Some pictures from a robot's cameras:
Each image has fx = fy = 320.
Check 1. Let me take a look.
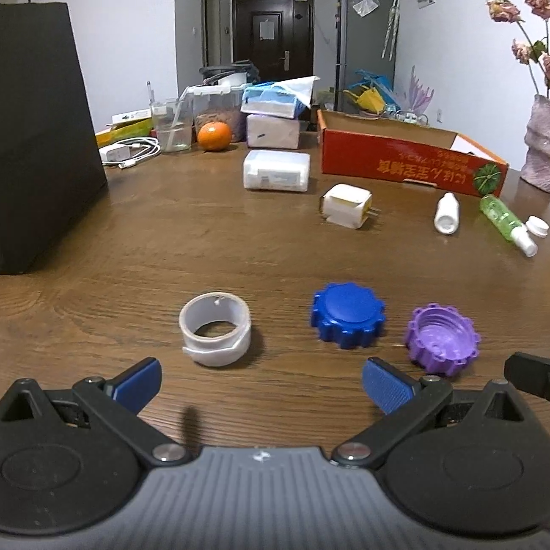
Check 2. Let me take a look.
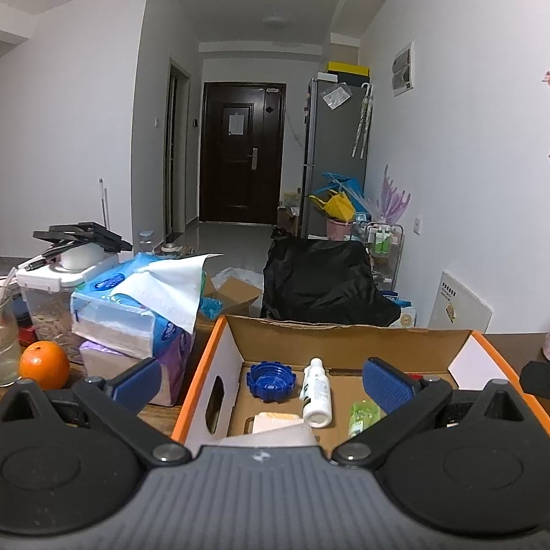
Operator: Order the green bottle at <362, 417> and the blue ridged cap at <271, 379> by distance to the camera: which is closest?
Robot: the green bottle
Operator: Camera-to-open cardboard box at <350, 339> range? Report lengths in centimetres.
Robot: approximately 36.6 centimeters
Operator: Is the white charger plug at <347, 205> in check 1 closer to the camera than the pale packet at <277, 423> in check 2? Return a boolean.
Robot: false
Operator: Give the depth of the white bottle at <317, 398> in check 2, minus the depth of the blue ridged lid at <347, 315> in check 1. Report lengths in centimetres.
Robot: 9.4 centimeters
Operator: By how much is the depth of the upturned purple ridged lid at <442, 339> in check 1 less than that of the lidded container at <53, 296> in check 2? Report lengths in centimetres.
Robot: 11.1 centimeters
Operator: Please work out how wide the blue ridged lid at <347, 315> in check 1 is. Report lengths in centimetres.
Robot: approximately 5.3 centimeters
